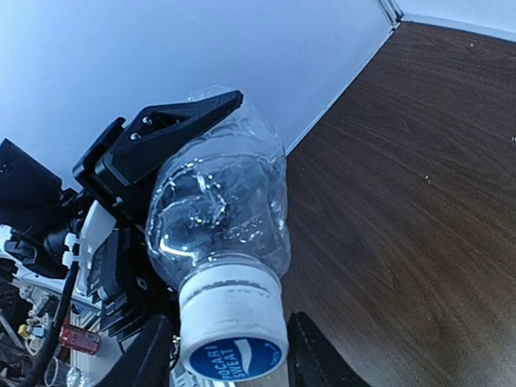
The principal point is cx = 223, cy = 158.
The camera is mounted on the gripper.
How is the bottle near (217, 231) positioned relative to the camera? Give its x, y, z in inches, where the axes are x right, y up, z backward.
[-0.1, -1.0, -4.3]

